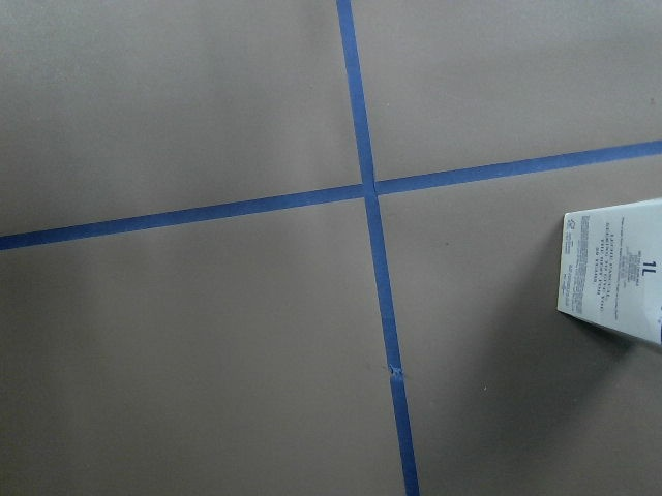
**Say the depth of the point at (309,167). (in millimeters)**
Somewhere near 343 mm.

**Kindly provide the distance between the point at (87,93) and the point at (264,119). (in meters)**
Looks like 0.129 m.

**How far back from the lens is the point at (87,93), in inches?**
The point at (87,93) sits about 13.6 in away.

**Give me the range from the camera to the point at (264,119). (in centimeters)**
I'd estimate 34.3 cm.

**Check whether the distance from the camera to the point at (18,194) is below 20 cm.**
No.

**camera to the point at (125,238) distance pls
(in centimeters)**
Estimated at 34.8 cm.

